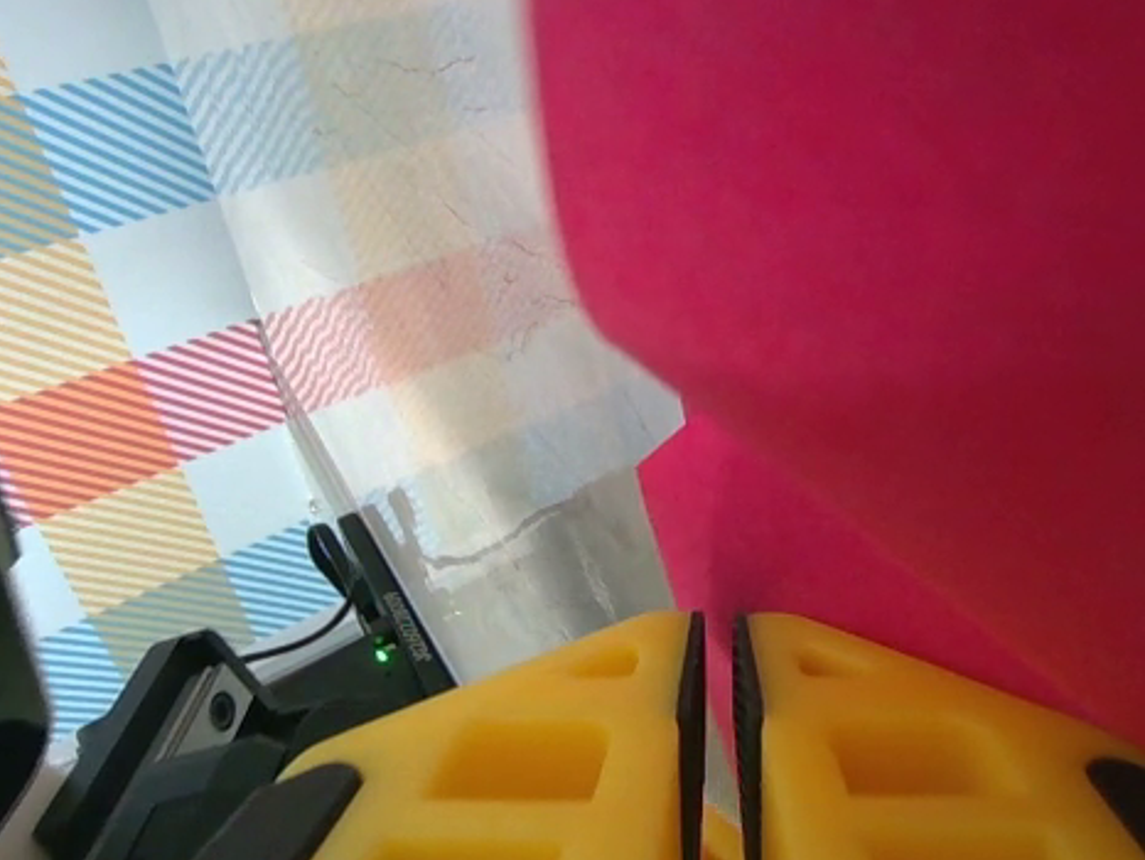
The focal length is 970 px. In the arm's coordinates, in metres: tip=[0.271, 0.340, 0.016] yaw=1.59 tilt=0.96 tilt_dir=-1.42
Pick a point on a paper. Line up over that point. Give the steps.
Paper: at (1038, 195)
Spot straight below the gripper: (783, 622)
Error right in the picture ≈ 0.019 m
Error up in the picture ≈ 0.055 m
Picture right, in the arm's axes = (cos(yaw), sin(yaw)) = (cos(1.59), sin(1.59)) = (-0.019, 1.000)
Picture up, in the arm's axes = (-sin(yaw), cos(yaw)) = (-1.000, -0.019)
Move = error right * picture right + error up * picture up = 0.019 * (-0.019, 1.000) + 0.055 * (-1.000, -0.019) = (-0.055, 0.018) m
Target = tip + move = (0.271, 0.340) + (-0.055, 0.018) = (0.216, 0.358) m
Distance to move = sqrt((-0.055)^2 + 0.018^2) = 0.058 m
Lined up already (within 0.02 m)? 0.058 >= 0.02, so no
